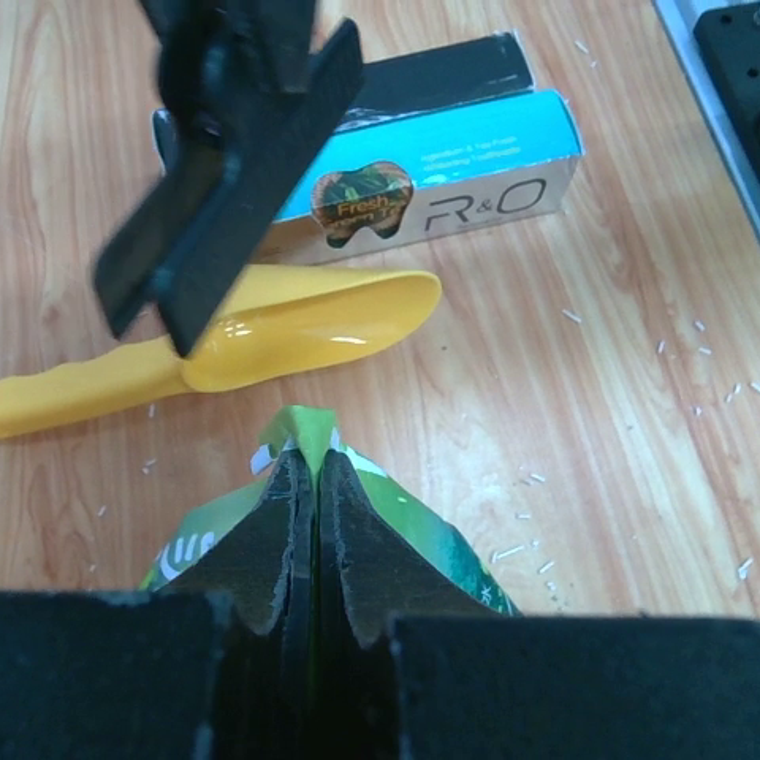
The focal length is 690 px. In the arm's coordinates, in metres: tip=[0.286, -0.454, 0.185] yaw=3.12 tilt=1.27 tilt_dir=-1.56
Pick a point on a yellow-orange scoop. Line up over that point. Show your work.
Yellow-orange scoop: pixel (307, 317)
Where the gripper would land: (316, 466)
Gap right in the picture ≈ -0.017 m
Gap up in the picture ≈ 0.103 m
Picture right, in the arm's axes = (cos(yaw), sin(yaw)) = (cos(3.12), sin(3.12)) = (-1.000, 0.022)
Picture up, in the arm's axes = (-sin(yaw), cos(yaw)) = (-0.022, -1.000)
Move = gap right · picture right + gap up · picture up = -0.017 · (-1.000, 0.022) + 0.103 · (-0.022, -1.000) = (0.015, -0.103) m
New position = tip + move = (0.286, -0.454) + (0.015, -0.103) = (0.301, -0.557) m
Distance to move = √(0.015² + (-0.103)²) = 0.104 m
Lined up already (within 0.02 m)? 0.104 ≥ 0.02, so no
